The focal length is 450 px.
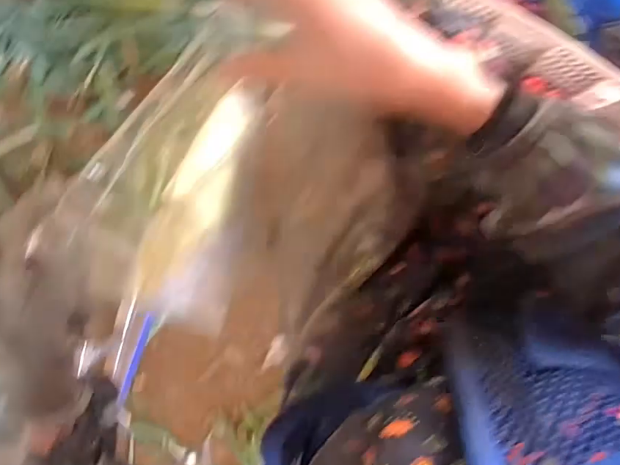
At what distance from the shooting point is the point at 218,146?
34.1 centimetres

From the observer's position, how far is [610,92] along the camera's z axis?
1.857 ft

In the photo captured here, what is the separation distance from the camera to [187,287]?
1.360 ft

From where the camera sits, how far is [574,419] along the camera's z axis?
178 millimetres

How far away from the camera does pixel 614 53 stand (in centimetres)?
53.9

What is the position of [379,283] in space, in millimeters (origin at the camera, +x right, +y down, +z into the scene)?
(60, 44, 387)

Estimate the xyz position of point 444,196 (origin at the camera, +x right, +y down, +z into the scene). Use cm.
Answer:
(13.3, -3.6, 43.2)

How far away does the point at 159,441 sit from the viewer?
2.866 ft

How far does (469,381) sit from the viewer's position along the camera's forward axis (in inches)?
9.08

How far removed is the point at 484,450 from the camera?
7.15 inches

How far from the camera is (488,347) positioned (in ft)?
0.844
